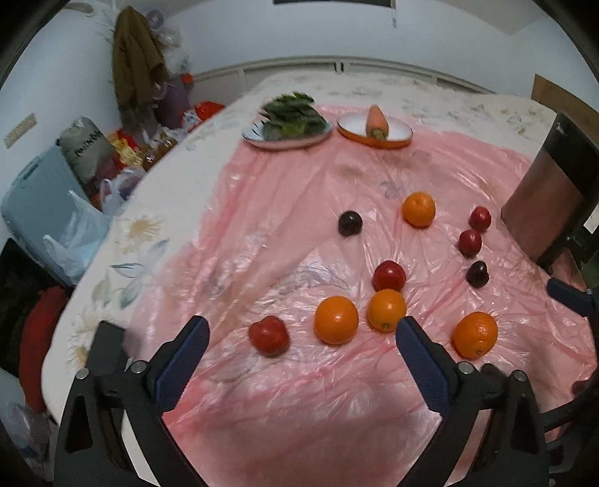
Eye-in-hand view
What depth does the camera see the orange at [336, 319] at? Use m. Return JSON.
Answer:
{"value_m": 0.176}
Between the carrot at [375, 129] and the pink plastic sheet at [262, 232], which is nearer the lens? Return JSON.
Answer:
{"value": "pink plastic sheet"}
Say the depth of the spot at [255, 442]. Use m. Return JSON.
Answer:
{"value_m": 0.126}
